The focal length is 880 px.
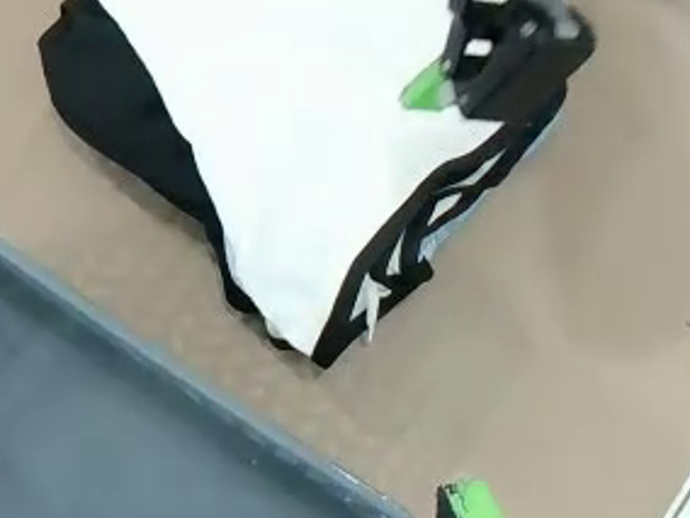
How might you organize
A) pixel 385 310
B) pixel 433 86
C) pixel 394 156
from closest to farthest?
1. pixel 433 86
2. pixel 394 156
3. pixel 385 310

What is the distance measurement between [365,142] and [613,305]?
0.19 meters

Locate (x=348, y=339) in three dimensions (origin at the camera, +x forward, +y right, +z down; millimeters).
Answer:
(456, 2, 41)

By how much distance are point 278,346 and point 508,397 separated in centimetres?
13.5

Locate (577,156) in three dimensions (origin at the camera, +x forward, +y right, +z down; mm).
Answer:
(526, 144, -61)

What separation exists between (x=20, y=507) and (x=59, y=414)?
58 millimetres

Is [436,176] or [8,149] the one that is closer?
[436,176]

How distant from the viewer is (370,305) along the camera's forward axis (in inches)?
17.65

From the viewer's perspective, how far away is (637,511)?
0.48 m

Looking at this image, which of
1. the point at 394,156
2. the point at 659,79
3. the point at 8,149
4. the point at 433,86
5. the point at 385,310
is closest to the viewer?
the point at 433,86

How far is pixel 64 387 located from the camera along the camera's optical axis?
47.3 cm

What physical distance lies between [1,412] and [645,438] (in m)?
0.37

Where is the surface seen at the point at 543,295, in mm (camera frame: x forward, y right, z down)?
(507, 117, 21)

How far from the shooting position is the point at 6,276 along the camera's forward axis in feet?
1.58

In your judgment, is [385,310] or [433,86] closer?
[433,86]

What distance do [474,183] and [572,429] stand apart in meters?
0.15

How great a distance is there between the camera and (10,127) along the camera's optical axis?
50.6 centimetres

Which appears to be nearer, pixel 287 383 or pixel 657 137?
pixel 287 383

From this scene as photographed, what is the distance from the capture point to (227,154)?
41.9 centimetres

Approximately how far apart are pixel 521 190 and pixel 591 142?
5.8 centimetres

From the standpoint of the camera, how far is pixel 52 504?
0.46 meters

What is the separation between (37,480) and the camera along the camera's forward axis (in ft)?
1.51

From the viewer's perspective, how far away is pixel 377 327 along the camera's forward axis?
49.6 cm
